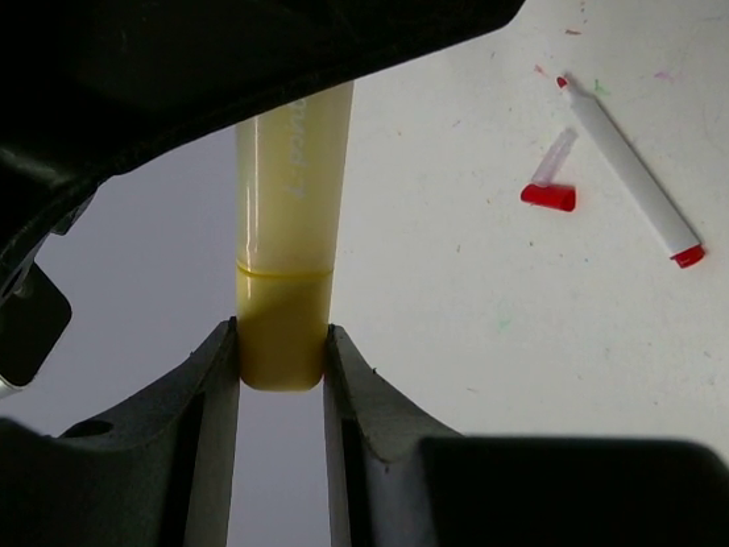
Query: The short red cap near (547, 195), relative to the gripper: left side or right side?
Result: Right.
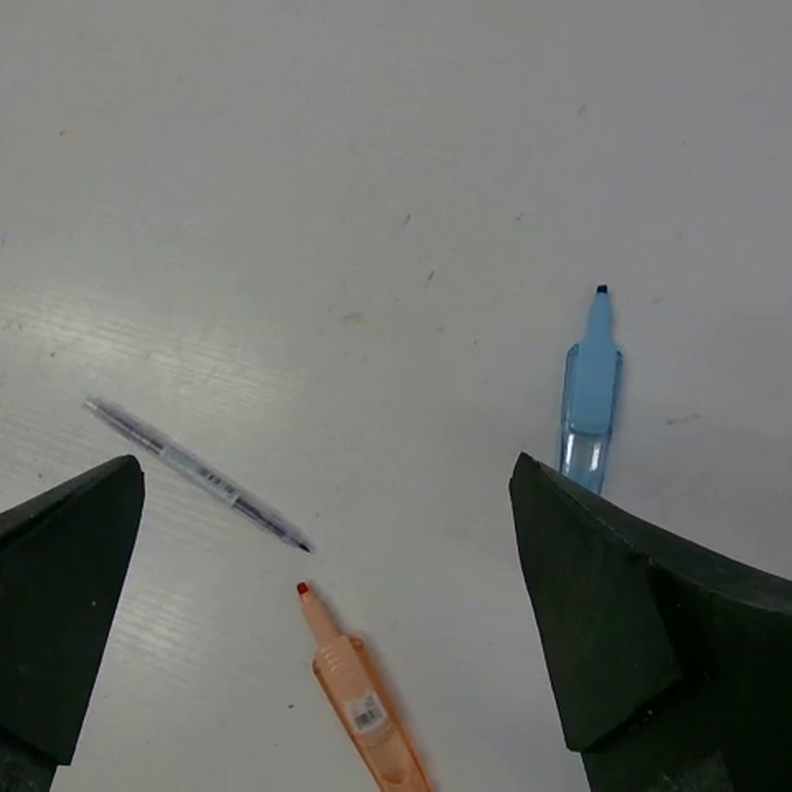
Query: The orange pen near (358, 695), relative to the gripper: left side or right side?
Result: Right.
